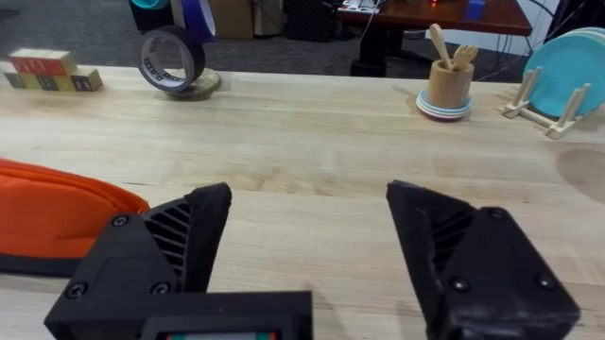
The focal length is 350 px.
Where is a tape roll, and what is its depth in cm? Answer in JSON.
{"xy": [175, 34], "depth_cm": 50.5}
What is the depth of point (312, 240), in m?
0.351
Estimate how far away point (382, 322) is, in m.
0.287
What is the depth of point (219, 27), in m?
3.094
